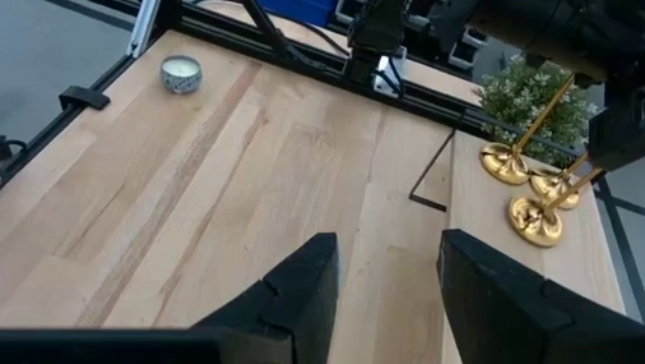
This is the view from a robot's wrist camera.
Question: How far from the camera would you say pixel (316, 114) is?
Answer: 719 mm

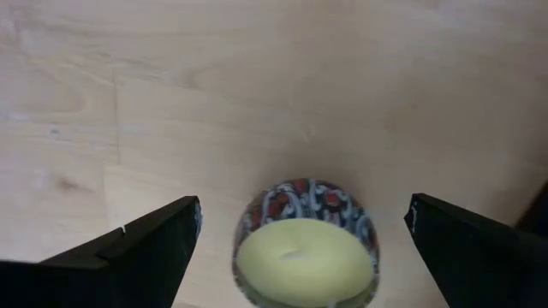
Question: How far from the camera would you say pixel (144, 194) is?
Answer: 154 mm

